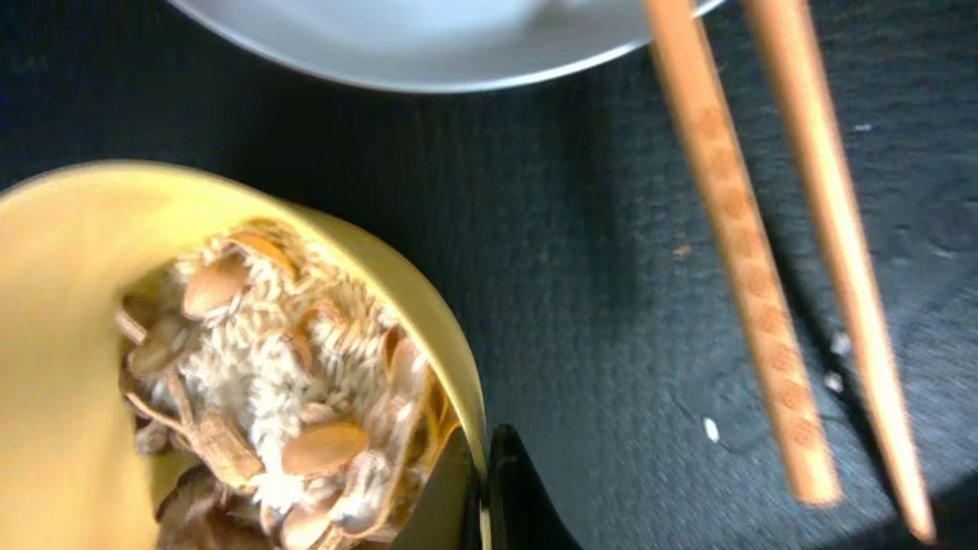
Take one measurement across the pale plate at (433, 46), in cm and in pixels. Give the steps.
Real size ~ 7.8 cm
Edges: (242, 46), (639, 46)
Apparent size = 639 - 242 = 397 px
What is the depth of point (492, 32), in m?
0.111
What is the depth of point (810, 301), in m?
0.120
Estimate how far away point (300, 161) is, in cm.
12.7
